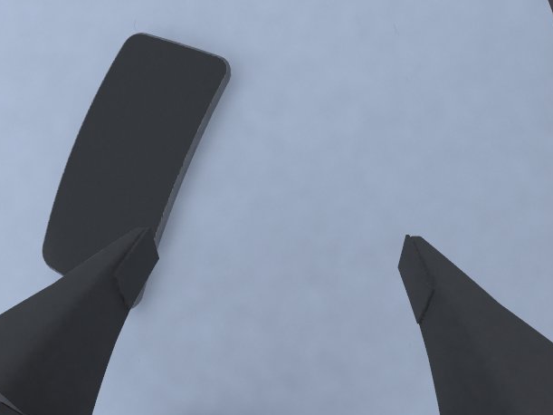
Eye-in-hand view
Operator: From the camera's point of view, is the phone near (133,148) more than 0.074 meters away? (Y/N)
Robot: Y.
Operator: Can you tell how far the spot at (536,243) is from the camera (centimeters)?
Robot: 17.7 centimeters.
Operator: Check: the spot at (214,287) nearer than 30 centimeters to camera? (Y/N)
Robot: Y.
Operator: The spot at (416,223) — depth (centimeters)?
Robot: 17.1 centimeters.
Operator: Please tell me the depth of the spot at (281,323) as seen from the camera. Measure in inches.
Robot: 6.5 inches.
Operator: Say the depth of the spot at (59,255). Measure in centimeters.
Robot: 15.1 centimeters.
